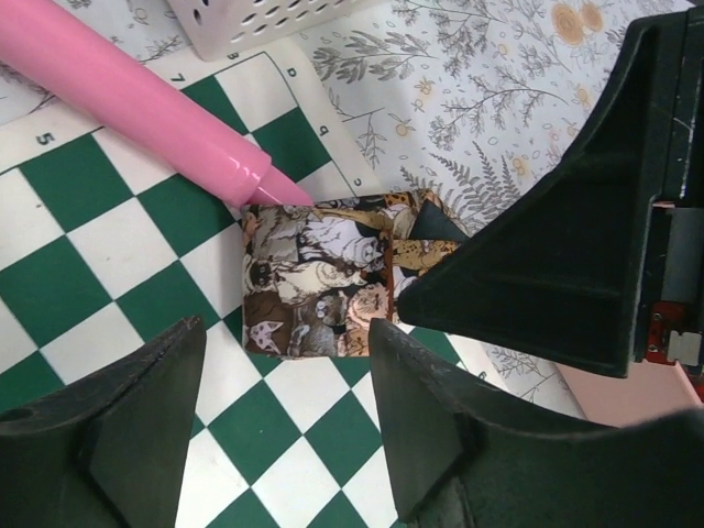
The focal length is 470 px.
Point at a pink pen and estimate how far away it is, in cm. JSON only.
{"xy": [25, 32], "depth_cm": 19.2}
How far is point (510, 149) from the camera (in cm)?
35.2
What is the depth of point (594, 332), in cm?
15.1
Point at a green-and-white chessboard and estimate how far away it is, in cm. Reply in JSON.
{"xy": [23, 253], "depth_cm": 20.6}
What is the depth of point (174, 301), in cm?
23.0
